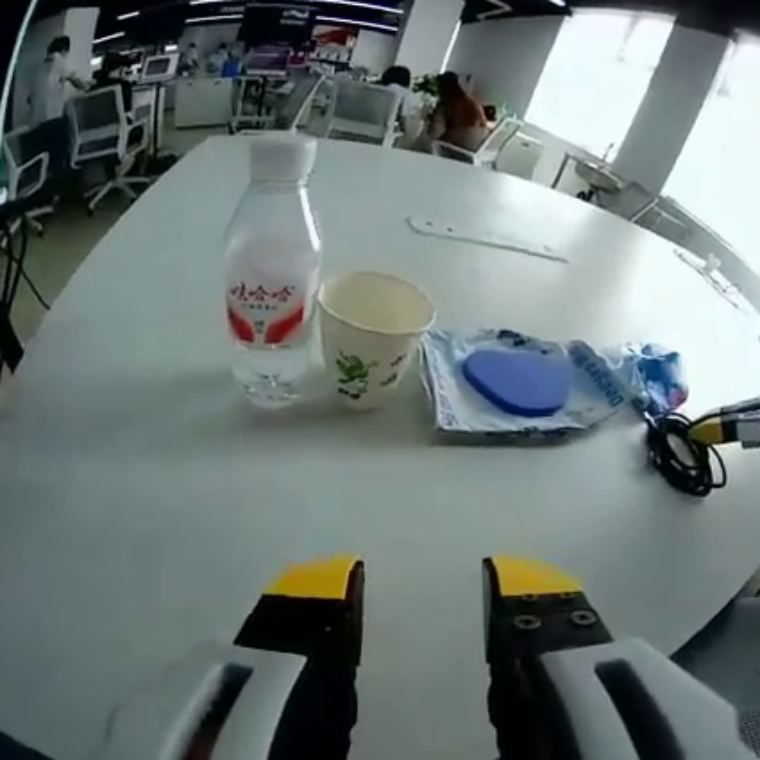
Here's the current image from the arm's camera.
If this photo were mirrored horizontally, would the paper cup at (374,313) appear to the left or right of the blue round lid at (523,381)? Return JSON. Answer: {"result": "right"}
To slide the blue round lid at (523,381) until it touches the paper cup at (374,313), which way, right or left, must the blue round lid at (523,381) be pushed as seen in the image? Return JSON. Answer: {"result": "left"}
